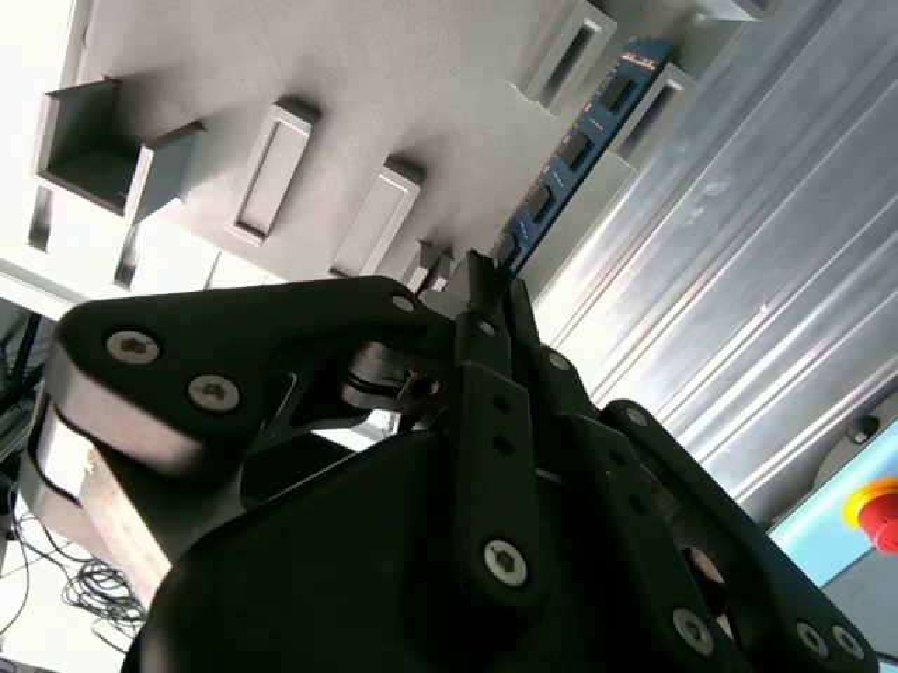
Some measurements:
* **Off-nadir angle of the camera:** 31°
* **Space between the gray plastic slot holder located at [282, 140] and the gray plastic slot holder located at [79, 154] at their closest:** 0.8 in
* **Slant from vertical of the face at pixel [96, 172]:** 4°
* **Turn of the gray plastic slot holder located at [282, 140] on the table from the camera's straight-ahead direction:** 31°
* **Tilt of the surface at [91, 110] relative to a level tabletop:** 87°
